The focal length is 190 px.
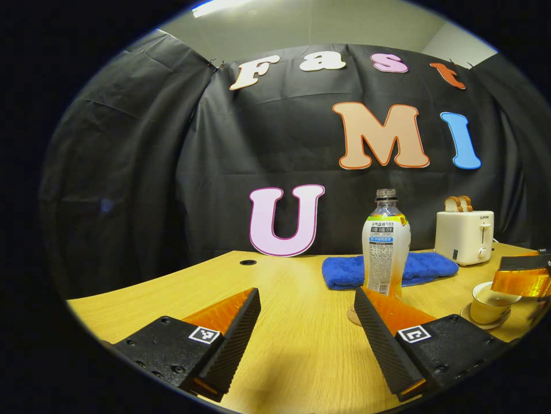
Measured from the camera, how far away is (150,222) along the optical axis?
59.5 cm

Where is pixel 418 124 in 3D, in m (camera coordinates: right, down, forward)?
(0.522, -0.371, 0.472)

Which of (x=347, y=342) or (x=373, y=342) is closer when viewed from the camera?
(x=373, y=342)

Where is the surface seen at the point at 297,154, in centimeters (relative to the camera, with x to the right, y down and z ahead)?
(7.6, -22.2, 66.3)

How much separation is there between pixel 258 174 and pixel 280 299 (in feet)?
1.78

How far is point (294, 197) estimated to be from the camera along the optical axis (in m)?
0.67

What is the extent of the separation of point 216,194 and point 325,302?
62.1 cm

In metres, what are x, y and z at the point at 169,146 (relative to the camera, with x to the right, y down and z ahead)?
(-0.474, -0.294, 0.667)

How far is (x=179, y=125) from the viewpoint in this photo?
694 mm

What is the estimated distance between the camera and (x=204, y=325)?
0.253 ft

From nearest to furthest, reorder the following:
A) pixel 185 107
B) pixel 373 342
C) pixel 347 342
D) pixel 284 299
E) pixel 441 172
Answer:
1. pixel 373 342
2. pixel 347 342
3. pixel 284 299
4. pixel 441 172
5. pixel 185 107

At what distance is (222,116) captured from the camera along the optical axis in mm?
766

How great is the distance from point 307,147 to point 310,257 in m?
0.45

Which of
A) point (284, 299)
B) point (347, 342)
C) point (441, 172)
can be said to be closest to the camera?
point (347, 342)

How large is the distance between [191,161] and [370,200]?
2.365ft

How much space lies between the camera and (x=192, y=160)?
27.85 inches

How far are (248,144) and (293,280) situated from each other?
616mm

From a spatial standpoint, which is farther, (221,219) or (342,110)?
(221,219)

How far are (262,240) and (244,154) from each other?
40.0 centimetres

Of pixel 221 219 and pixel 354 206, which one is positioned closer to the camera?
pixel 354 206

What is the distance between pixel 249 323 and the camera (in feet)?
0.32

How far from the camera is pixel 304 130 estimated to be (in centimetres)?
64.5

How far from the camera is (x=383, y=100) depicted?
0.51 metres
